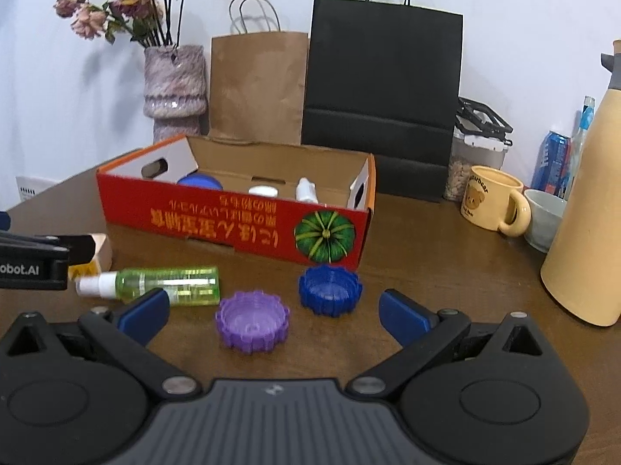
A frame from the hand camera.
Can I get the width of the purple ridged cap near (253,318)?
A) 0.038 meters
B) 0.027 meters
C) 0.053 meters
C)
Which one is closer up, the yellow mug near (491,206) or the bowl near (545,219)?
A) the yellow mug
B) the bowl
B)
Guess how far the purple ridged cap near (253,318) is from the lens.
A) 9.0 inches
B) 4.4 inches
A)
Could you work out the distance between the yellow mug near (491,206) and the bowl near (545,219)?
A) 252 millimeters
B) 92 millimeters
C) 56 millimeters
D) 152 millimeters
B)
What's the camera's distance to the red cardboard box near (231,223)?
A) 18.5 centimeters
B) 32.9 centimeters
B)
